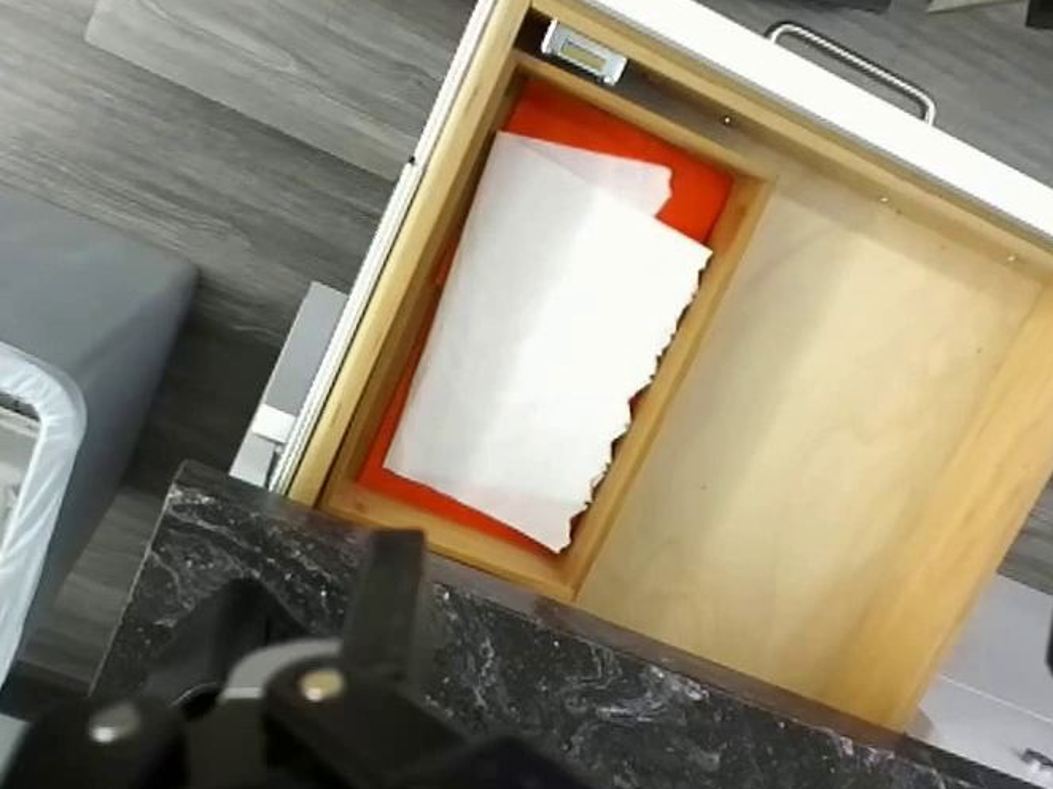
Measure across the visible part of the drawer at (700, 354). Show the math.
Real size ≈ 39.1 cm
Opposite edges: (393, 197), (1023, 521)
Size in the image = √((1023 - 393)² + (521 - 197)²) = 708 px
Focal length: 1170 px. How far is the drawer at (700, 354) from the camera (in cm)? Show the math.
Depth = focal length · real size / size in the image = 1170 · 39.1 / 708 = 64.6 cm
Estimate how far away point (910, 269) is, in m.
0.69
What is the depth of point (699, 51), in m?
0.54
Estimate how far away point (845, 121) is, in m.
0.56
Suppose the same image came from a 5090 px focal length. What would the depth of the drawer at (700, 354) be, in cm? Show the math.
Depth = focal length · real size / size in the image = 5090 · 39.1 / 708 = 281.1 cm
